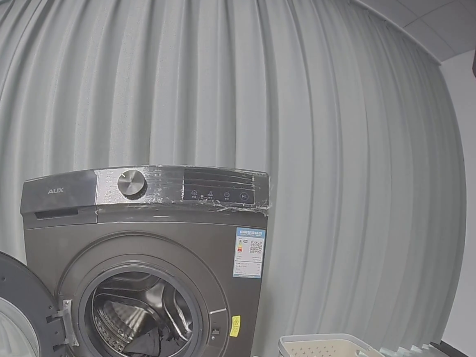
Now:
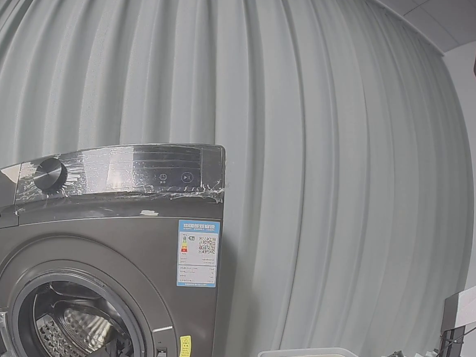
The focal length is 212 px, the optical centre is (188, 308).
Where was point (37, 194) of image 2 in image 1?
[119, 198]
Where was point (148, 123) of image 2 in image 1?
[178, 134]
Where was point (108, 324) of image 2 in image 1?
[145, 315]
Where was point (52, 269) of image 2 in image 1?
[126, 262]
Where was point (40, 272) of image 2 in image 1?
[114, 264]
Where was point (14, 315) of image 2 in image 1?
[83, 302]
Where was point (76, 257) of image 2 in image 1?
[150, 252]
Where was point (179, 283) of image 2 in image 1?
[235, 274]
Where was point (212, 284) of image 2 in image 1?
[259, 276]
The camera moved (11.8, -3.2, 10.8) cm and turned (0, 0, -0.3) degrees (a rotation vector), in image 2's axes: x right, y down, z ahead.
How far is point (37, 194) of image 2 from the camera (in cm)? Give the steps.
Match in image 1: (119, 198)
Lens distortion: too large to triangulate
Depth ≈ 29.5 cm
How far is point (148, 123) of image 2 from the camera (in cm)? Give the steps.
Match in image 1: (178, 134)
Lens distortion: too large to triangulate
Depth ≈ 65.7 cm
